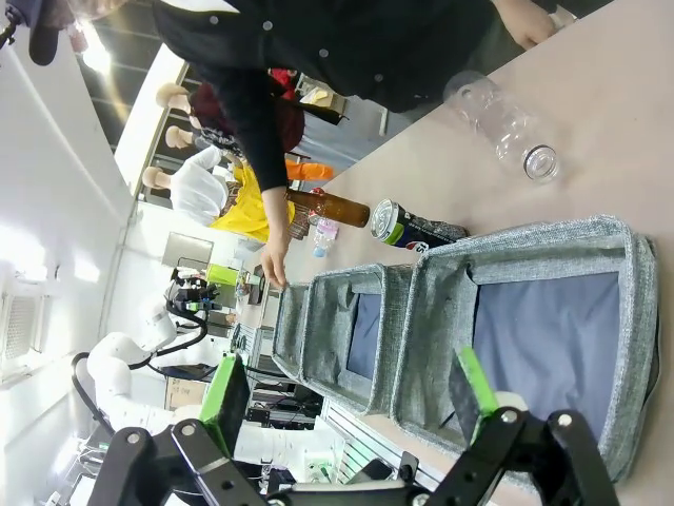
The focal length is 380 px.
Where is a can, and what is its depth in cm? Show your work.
Position in the image: (396, 227)
Edges: (411, 249), (422, 218)
Size in pixels = √((422 - 411)² + (249 - 218)²) = 33 px
Real size ≈ 4.4 cm
Distance = focal length × real size / size in pixels = 380 × 4.4 / 33 = 50.7 cm
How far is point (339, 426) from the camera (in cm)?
102.3
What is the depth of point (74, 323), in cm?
351.3
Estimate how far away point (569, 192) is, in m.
0.360
